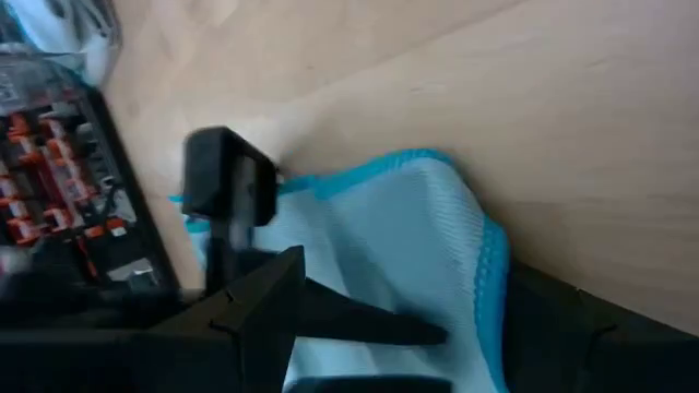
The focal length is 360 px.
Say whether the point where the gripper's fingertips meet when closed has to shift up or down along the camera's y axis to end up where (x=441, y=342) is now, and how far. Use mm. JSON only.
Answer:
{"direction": "down", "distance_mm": 31}

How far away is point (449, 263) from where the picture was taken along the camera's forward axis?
111mm

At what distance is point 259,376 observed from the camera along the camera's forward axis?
6.9cm

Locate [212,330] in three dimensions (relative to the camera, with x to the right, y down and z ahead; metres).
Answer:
(-0.023, 0.021, 0.058)

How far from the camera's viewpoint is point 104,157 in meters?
0.515

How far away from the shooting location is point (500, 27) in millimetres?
83

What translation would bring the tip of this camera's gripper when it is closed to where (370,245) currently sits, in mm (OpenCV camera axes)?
(-2, -1, 30)

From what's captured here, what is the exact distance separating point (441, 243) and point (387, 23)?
7.0 centimetres

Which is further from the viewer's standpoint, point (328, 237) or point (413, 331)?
point (328, 237)

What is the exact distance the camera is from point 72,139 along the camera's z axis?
6.102ft

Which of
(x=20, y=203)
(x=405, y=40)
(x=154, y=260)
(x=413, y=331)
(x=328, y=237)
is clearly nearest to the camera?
(x=405, y=40)

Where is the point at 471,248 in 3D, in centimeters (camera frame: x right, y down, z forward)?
(3.5, 1.4, 10.1)

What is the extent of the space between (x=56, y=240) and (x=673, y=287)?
61.5cm

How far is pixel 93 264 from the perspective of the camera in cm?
48.9

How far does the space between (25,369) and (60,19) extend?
0.380 metres

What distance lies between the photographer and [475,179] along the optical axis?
0.335ft

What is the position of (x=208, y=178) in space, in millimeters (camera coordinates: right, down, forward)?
(-53, -8, 132)

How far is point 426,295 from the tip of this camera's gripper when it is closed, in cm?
2.7

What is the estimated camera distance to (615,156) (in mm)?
75

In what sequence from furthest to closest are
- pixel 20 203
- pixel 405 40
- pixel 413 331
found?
pixel 20 203, pixel 413 331, pixel 405 40

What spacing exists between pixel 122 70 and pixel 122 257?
281 mm

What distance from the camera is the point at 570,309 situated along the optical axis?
0.065m

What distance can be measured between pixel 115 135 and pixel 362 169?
1.671ft

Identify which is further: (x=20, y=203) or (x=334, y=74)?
(x=20, y=203)

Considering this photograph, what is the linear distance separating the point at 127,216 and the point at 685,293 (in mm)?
608

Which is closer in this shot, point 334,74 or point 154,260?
point 334,74

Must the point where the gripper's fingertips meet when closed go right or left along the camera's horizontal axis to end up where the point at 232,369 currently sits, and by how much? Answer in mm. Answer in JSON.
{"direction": "left", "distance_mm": 30}
